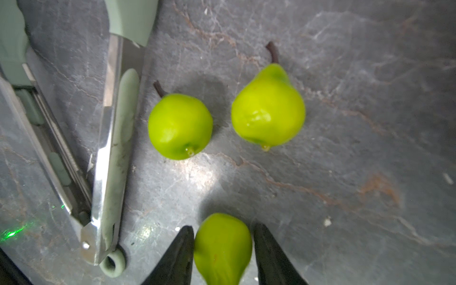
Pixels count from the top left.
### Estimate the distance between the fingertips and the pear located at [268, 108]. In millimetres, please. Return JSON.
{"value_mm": 73}

